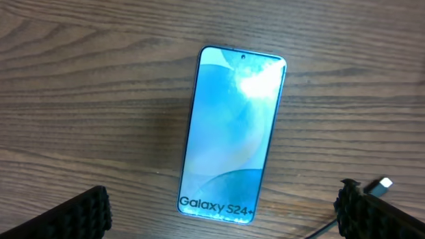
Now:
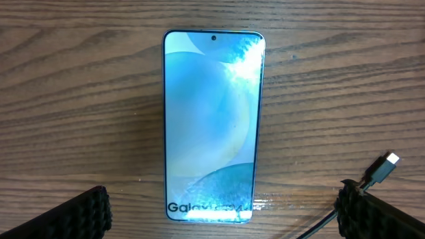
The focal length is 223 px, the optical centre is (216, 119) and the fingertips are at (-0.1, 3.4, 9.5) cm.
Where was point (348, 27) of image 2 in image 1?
[358, 63]
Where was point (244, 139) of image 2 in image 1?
[257, 147]
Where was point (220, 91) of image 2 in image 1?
[242, 103]
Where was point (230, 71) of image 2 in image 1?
[252, 87]
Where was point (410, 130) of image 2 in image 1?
[404, 159]
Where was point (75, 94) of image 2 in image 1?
[115, 88]
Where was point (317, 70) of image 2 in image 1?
[327, 96]
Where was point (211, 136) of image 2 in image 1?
[228, 141]
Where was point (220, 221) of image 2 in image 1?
[224, 220]
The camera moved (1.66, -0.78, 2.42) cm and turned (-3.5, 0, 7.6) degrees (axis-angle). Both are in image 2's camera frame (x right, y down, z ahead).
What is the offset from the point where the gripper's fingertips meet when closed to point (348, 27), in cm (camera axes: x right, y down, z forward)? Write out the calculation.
In image 1: (358, 63)
Lens distortion: small
Without the rotation = (358, 63) rotated by (3.5, 0, -7.6) degrees = (351, 29)
Parallax in x = 351 - 348 = 3 px, too small to triangulate
Depth by eye: about 16.8 cm
Right of the camera = (x - centre x) * depth / focal length = (348 - 216) * 16.8 / 223 = 9.9 cm
Down from the camera = (y - centre y) * depth / focal length = (27 - 119) * 16.8 / 223 = -6.9 cm
Offset = (right, down, depth) - fingertips = (9.9, -6.9, 16.8) - (-0.1, 3.4, 9.5) = (10.0, -10.3, 7.3) cm
Between the fingers? no
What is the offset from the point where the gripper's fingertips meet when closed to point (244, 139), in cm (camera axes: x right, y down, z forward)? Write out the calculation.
In image 1: (257, 147)
Lens distortion: small
Without the rotation = (257, 147) rotated by (3.5, 0, -7.6) degrees = (259, 128)
Parallax in x = 259 - 244 = 15 px
Pixels from centre = 259 - 216 = 43 px
Depth = (focal length * move right - pixels from centre * move ahead) / parallax = (223 * 1.66 - 43 * 2.42) / 15 = (370.18 - 104.06) / 15 = 266.12 / 15 = 17.7 cm
Right of the camera = (x - centre x) * depth / focal length = (244 - 216) * 17.7 / 223 = 2.2 cm
Down from the camera = (y - centre y) * depth / focal length = (139 - 119) * 17.7 / 223 = 1.6 cm
Offset = (right, down, depth) - fingertips = (2.2, 1.6, 17.7) - (-0.1, 3.4, 9.5) = (2.3, -1.8, 8.2) cm
Between the fingers? no
